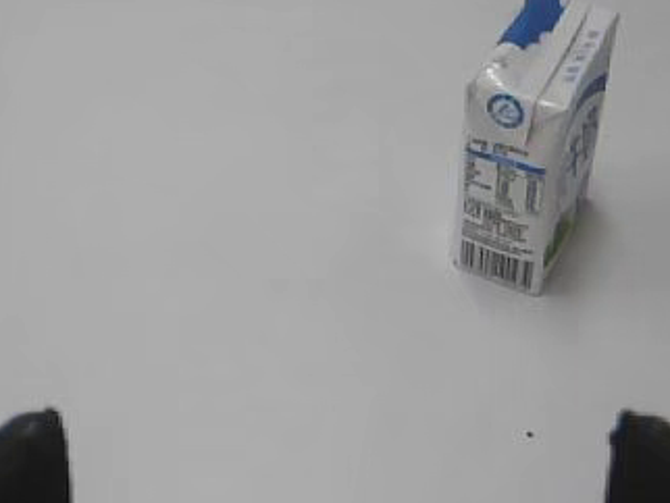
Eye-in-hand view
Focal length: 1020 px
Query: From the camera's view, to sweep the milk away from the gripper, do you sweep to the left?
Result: no
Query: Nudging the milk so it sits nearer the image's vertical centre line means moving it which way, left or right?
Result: left
